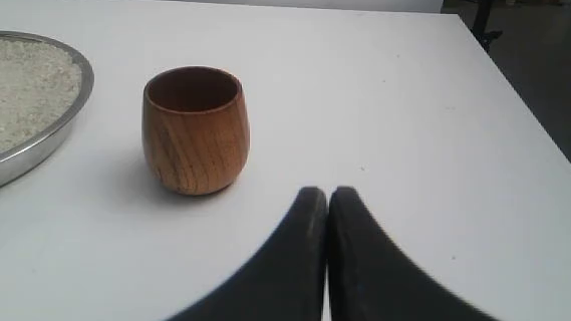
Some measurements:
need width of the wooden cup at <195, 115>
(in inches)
about 2.8 in

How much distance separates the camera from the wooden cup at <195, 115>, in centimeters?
about 32.1 cm

